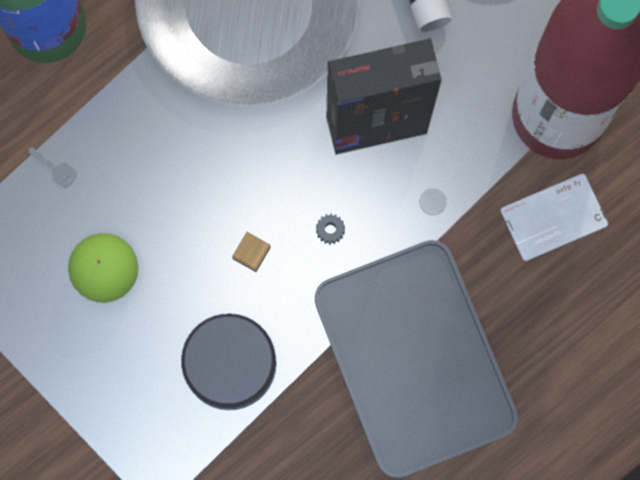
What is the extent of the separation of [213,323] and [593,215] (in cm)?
36.5

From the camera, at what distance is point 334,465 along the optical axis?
145.2 centimetres

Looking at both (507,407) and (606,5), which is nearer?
(606,5)

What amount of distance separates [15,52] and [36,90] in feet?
0.14

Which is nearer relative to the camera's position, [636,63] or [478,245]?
[636,63]

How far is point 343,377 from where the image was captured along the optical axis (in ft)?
4.79

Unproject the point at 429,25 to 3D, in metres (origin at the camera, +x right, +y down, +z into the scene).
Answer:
(0.102, -0.200, 1.508)

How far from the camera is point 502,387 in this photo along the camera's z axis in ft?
4.78

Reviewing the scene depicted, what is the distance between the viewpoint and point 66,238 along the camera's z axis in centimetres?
149.0

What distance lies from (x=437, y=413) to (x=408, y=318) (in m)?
0.09

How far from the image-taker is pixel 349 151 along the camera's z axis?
4.934 feet

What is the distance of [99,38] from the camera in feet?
5.01

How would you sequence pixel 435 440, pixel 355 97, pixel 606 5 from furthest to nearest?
1. pixel 435 440
2. pixel 355 97
3. pixel 606 5

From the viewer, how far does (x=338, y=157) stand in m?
1.50

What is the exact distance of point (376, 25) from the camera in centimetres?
153.0

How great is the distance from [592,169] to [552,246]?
83 mm

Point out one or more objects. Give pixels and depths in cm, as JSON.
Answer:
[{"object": "gear", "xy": [330, 222], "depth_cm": 147.9}, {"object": "coin", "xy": [433, 201], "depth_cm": 149.6}]

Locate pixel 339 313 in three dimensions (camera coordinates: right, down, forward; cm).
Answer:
(1.8, 6.7, 147.5)
